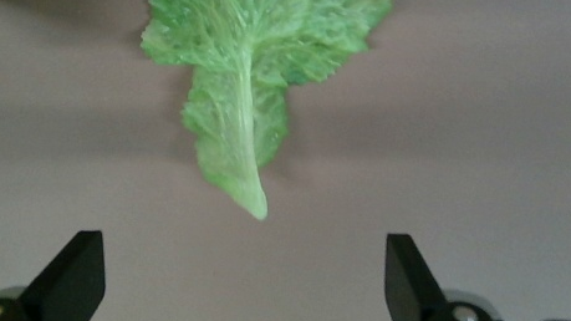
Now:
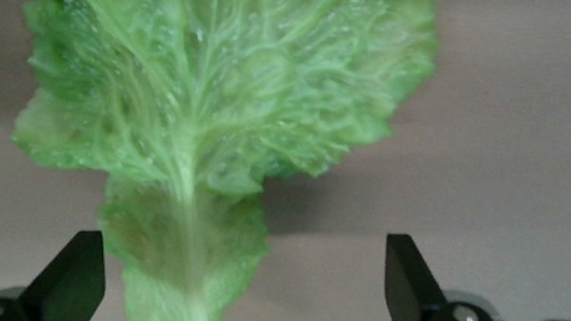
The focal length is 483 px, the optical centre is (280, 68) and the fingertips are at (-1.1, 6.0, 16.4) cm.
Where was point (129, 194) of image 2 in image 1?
[210, 82]
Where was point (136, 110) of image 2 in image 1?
[215, 30]
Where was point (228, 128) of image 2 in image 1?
[273, 40]
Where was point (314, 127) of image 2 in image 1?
[322, 40]
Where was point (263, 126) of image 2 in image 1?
[290, 44]
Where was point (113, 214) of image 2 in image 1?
[198, 97]
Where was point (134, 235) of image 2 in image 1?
[210, 110]
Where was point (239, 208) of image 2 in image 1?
[271, 100]
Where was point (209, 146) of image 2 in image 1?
[257, 55]
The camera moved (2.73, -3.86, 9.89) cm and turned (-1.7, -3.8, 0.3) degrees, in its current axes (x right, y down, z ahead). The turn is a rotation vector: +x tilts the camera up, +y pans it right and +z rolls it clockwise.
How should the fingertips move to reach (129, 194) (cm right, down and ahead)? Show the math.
Same point in image 1: (210, 82)
Lens distortion: small
Corrected for the turn = (210, 82) rotated by (1.7, 3.8, -0.3) degrees = (243, 68)
Disparity in y = 68 − 194 = -126 px
Pixels from centre = 68 − 68 = 0 px
Depth = (focal length × move down − pixels from centre × move ahead) ÷ disparity = (483 × (-3.86) − 0 × 9.89) ÷ (-126) = (-1864.38 − 0) ÷ (-126) = -1864.38 ÷ (-126) = 14.8 cm
Right of the camera = (x − centre x) × depth ÷ focal length = (129 − 280) × 14.8 ÷ 483 = -4.6 cm
Down from the camera = (y − centre y) × depth ÷ focal length = (194 − 68) × 14.8 ÷ 483 = 3.9 cm
Offset = (right, down, depth) − fingertips = (-4.6, 3.9, 14.8) − (-1.1, 6.0, 16.4) = (-3.5, -2.1, -1.6) cm
If I closed now, would that point be between the fingertips? no
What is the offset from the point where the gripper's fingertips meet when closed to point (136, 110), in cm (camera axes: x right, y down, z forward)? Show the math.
Same point in image 1: (215, 30)
Lens distortion: small
Corrected for the turn = (215, 30) rotated by (1.7, 3.8, -0.3) degrees = (247, 16)
Disparity in x = 247 − 136 = 111 px
Pixels from centre = 247 − 280 = -33 px
Depth = (focal length × move right − pixels from centre × move ahead) ÷ disparity = (483 × 2.73 − (-33) × 9.89) ÷ 111 = (1318.59 − (-326.37)) ÷ 111 = 1644.96 ÷ 111 = 14.8 cm
Right of the camera = (x − centre x) × depth ÷ focal length = (136 − 280) × 14.8 ÷ 483 = -4.4 cm
Down from the camera = (y − centre y) × depth ÷ focal length = (110 − 68) × 14.8 ÷ 483 = 1.3 cm
Offset = (right, down, depth) − fingertips = (-4.4, 1.3, 14.8) − (-1.1, 6.0, 16.4) = (-3.3, -4.7, -1.6) cm
If I closed now, would that point be between the fingertips? no
